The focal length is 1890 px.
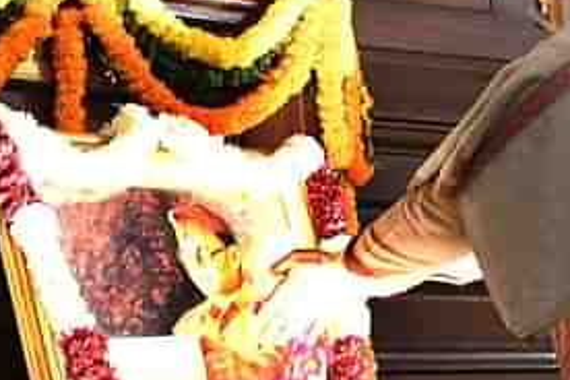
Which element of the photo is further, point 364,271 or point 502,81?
point 364,271

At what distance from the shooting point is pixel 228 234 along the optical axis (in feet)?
11.1

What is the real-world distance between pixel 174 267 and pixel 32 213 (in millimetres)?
304

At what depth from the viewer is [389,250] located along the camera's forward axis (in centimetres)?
286

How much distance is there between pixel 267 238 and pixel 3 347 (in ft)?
1.67

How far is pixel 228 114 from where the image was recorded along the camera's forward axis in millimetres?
3573

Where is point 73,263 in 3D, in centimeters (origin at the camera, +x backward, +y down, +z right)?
(-320, 12, -36)

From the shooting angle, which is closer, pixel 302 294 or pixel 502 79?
pixel 502 79

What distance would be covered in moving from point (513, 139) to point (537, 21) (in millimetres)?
1934

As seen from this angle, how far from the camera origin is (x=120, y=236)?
3.27m

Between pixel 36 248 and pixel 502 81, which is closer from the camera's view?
pixel 502 81

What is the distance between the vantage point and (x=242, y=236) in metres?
3.41

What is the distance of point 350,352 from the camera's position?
340cm

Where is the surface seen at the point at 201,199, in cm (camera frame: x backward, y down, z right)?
(-340, 2, -15)

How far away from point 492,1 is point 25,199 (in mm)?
1557

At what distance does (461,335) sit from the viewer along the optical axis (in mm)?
4104

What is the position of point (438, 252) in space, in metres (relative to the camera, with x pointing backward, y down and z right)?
(-2.80, 0.09, 0.23)

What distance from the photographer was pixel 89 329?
309 centimetres

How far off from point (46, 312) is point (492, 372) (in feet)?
4.44

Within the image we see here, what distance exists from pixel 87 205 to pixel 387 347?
3.24ft

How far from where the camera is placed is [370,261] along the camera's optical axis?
2935 millimetres
